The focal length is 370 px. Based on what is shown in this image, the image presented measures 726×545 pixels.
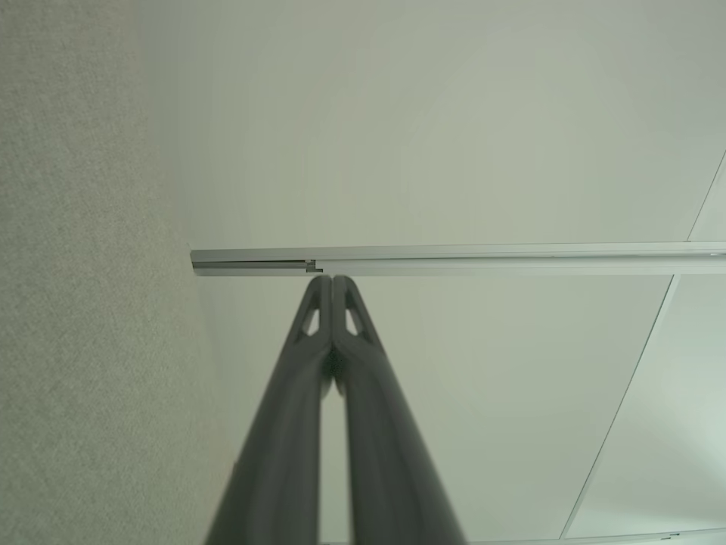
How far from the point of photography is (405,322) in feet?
2.766

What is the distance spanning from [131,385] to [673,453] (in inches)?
56.63

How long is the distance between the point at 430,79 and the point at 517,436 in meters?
0.933

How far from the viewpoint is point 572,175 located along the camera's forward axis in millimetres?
708

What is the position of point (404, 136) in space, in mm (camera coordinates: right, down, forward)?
(73, -241, 652)

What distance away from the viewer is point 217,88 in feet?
1.940

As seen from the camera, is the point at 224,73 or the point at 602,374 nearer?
the point at 224,73

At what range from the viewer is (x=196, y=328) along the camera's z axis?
1.346ft

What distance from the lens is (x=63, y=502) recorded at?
0.656ft

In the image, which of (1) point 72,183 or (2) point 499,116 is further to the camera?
(2) point 499,116

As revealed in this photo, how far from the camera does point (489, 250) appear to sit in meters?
0.772

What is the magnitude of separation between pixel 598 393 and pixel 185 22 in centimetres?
121.0

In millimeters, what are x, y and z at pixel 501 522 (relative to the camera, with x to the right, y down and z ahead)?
(449, 810, 1229)

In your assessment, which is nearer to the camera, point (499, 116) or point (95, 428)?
point (95, 428)

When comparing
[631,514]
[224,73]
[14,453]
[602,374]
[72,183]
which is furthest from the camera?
[631,514]

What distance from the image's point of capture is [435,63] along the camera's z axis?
23.67 inches

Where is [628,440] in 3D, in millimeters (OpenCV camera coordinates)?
(745, 471, 1072)

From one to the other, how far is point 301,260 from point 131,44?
502 millimetres

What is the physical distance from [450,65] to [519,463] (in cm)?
105.9

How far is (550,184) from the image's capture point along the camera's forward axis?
2.341 ft

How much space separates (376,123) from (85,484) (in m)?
0.608

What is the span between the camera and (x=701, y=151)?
0.700 meters

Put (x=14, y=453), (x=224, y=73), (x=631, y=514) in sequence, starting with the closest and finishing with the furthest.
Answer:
(x=14, y=453) < (x=224, y=73) < (x=631, y=514)
